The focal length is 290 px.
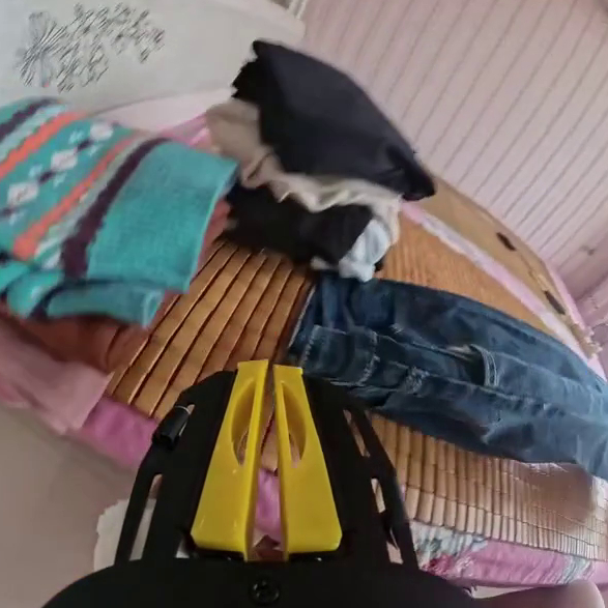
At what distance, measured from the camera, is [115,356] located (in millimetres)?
215

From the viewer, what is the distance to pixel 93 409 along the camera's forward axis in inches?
10.41

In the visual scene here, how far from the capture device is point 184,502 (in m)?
0.06

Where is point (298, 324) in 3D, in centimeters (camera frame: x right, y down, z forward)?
(-0.7, 3.0, 43.0)

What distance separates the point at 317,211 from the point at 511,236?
1.86m

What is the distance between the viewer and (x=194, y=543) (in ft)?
0.16

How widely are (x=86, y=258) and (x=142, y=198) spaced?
0.08m

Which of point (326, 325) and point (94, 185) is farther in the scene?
point (326, 325)

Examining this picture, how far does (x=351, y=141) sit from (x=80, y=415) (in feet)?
1.45

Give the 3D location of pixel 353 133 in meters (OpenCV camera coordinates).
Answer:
(0.064, -0.214, 0.336)

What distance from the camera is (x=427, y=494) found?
1.067 feet

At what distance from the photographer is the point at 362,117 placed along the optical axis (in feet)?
1.16

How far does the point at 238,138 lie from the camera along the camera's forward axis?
15.49 inches

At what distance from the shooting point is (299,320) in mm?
436

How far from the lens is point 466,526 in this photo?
315 millimetres

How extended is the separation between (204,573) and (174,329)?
342mm

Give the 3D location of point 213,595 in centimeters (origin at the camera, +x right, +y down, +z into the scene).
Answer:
(-1.6, 5.2, 3.4)

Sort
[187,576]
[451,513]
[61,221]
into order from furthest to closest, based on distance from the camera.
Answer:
[451,513] > [61,221] > [187,576]

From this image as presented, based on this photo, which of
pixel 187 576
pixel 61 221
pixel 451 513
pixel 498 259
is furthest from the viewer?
pixel 498 259

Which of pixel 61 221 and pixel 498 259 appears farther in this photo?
pixel 498 259

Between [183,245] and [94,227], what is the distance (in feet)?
0.28

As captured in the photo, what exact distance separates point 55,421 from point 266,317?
30.5cm

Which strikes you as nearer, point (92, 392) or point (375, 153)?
point (92, 392)
